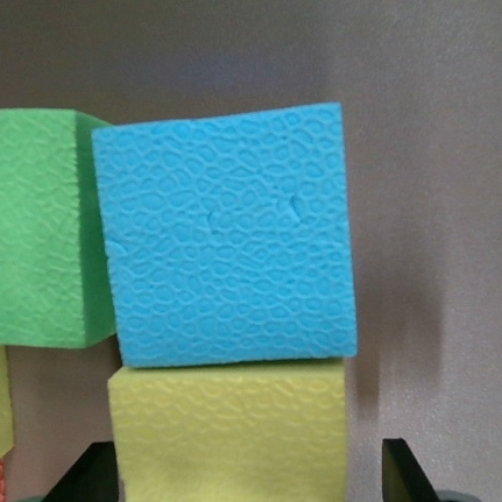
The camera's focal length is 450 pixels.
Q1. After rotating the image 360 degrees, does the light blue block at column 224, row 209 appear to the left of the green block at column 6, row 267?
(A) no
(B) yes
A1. A

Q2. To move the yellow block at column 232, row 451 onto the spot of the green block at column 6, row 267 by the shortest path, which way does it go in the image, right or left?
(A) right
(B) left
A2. B

